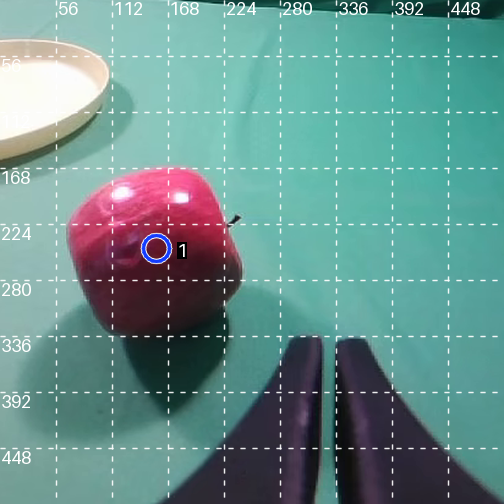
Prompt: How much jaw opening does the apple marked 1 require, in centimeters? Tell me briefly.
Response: Something like 7 cm.

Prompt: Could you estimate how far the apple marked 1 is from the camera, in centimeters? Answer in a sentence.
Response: The depth is 25 cm.

